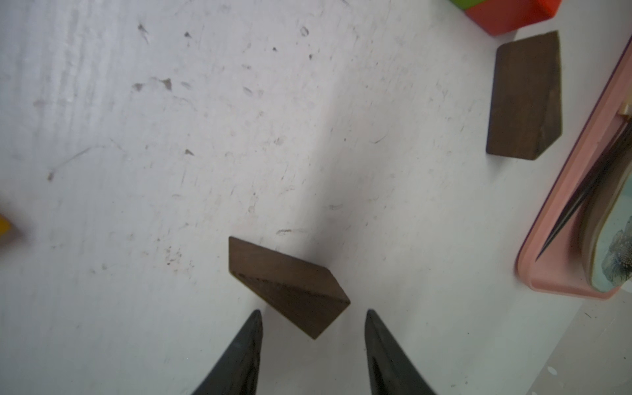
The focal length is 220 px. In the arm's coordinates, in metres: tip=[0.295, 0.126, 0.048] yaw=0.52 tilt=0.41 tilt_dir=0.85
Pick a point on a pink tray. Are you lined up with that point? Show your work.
Pink tray: pixel (551, 273)
Spot straight below the gripper: (307, 303)
Offset right in the image ≈ 0.294 m
Offset up in the image ≈ -0.078 m (measured in the arm's xy plane; from this camera angle, the point appears above the landing spot)
Image right, in the arm's axes = (cos(yaw), sin(yaw)) = (cos(0.52), sin(0.52)) = (0.868, 0.497)
Image up, in the arm's axes = (-sin(yaw), cos(yaw)) = (-0.497, 0.868)
Move = offset right × image right + offset up × image up = 0.294 × (0.868, 0.497) + (-0.078) × (-0.497, 0.868) = (0.294, 0.078) m
Target = tip + move = (0.295, 0.126) + (0.294, 0.078) = (0.589, 0.204) m
Length of the move = √(0.294² + 0.078²) = 0.304 m
Lined up (within 0.02 m)? 0.304 ≥ 0.02, so no
